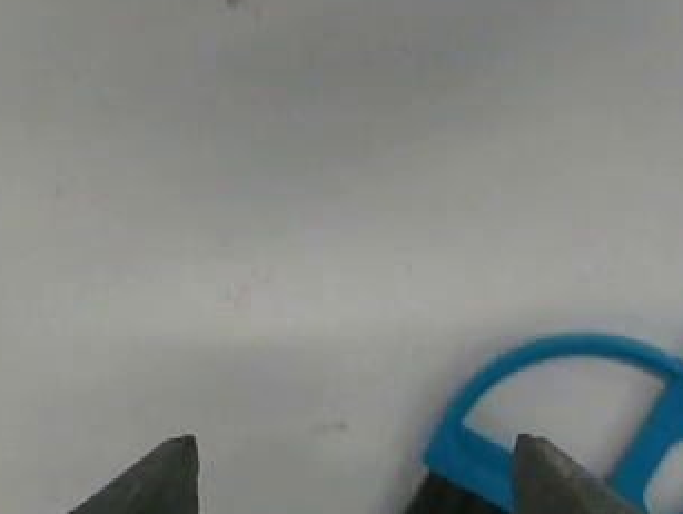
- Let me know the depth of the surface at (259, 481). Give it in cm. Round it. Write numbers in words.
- Twenty-three centimetres
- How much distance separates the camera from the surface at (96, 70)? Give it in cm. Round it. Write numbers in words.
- Twenty-two centimetres
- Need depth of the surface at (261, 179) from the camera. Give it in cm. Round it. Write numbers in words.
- Twenty-one centimetres
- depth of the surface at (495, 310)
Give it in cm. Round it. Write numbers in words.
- Twenty centimetres
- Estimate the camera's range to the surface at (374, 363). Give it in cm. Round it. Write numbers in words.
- Twenty-one centimetres
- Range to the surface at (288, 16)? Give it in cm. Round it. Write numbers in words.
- Twenty centimetres
